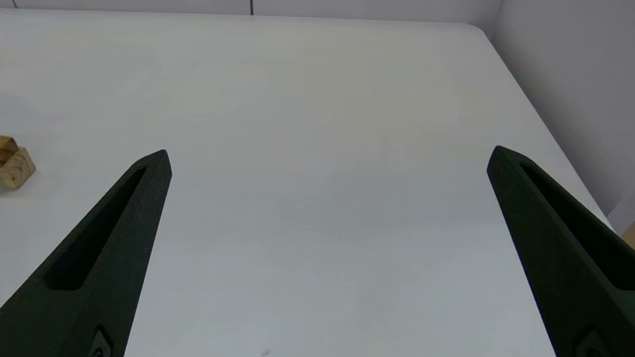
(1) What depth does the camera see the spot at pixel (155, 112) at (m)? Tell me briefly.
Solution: I'd estimate 0.461 m.
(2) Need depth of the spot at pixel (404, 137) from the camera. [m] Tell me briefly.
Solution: 0.450 m, roughly.
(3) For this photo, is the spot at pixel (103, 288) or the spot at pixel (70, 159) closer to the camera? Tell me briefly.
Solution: The spot at pixel (103, 288) is closest.
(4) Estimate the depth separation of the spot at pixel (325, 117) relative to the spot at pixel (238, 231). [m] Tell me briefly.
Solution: The spot at pixel (325, 117) is 0.130 m farther back.
